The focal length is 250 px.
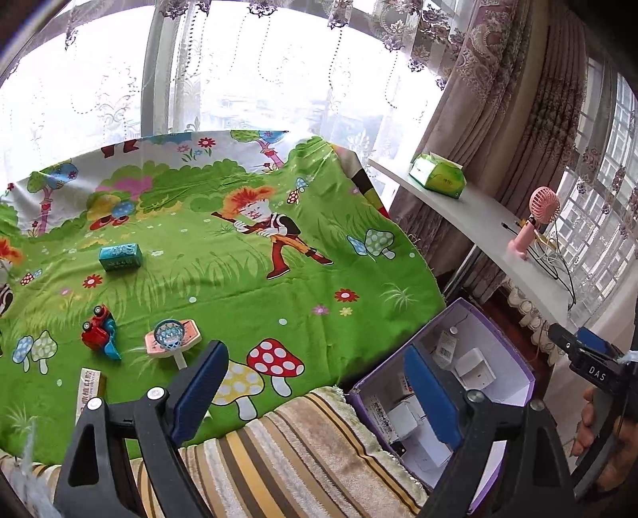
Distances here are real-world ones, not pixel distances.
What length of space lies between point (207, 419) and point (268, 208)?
0.403 meters

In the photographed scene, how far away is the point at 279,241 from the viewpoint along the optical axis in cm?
42.5

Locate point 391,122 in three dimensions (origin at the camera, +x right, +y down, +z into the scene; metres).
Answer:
(0.266, -0.534, 0.705)

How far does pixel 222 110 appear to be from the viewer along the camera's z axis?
0.513m

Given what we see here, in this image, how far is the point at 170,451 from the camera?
0.142 ft

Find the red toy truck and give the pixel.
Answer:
(97,330)

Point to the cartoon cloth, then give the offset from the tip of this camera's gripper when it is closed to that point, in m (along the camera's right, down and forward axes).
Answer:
(247, 295), offset (-0.090, -0.009, 0.193)

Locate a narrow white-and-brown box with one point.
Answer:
(90, 389)

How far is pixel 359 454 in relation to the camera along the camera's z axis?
0.156m

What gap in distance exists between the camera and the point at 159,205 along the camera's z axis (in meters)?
0.428

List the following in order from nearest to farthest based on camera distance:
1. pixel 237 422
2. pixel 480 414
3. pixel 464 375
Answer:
pixel 480 414, pixel 237 422, pixel 464 375

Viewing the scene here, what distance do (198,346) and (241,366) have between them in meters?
0.057

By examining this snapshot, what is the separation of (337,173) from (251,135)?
305 mm

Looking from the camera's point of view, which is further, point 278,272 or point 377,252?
point 377,252

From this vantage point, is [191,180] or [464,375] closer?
[464,375]

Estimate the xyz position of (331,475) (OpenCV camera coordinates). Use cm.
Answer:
(1.2, 13.8, 12.8)

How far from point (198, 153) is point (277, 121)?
0.249 m

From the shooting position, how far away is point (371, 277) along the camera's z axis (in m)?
0.388

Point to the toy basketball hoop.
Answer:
(172, 339)

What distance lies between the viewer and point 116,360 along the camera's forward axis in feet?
0.674

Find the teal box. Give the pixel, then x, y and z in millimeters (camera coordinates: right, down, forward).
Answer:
[120, 257], at (-290, -28, 282)

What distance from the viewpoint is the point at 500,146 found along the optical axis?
0.764 metres

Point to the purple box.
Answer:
(495, 330)
